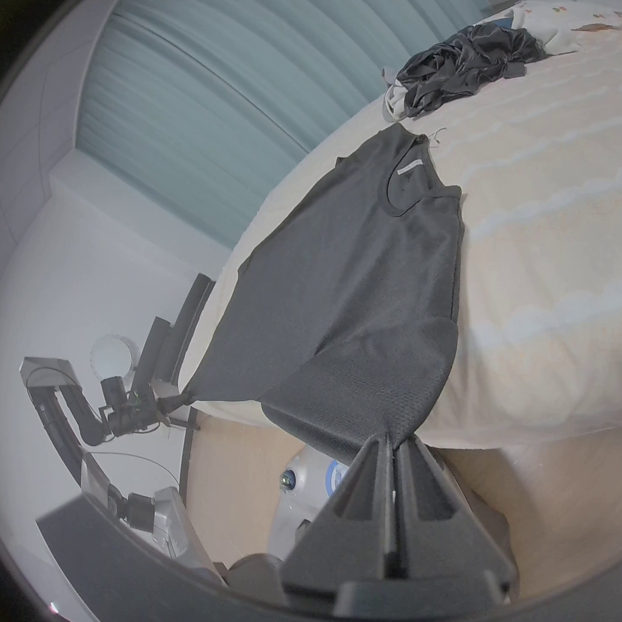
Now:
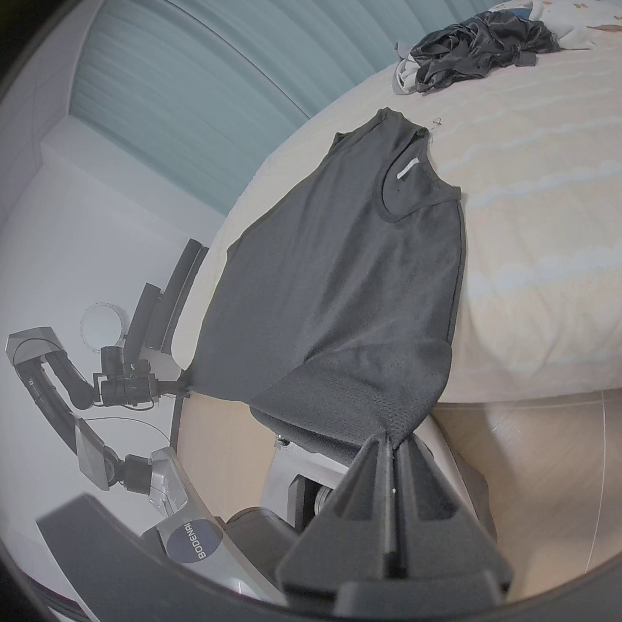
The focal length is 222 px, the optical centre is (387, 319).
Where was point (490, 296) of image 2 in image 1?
[503, 348]
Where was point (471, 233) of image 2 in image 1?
[475, 269]
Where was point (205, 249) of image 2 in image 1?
[213, 282]
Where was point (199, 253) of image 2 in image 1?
[208, 286]
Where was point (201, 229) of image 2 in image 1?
[209, 263]
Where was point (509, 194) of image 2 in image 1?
[516, 219]
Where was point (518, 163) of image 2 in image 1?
[522, 181]
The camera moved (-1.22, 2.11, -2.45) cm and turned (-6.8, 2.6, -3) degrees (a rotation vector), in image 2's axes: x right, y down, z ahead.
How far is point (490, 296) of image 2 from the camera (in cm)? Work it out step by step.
In image 1: (503, 348)
Lens distortion: too large to triangulate
Depth ≈ 14.3 cm
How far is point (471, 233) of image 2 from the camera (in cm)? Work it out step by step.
In image 1: (475, 269)
Lens distortion: too large to triangulate
Depth ≈ 16.2 cm
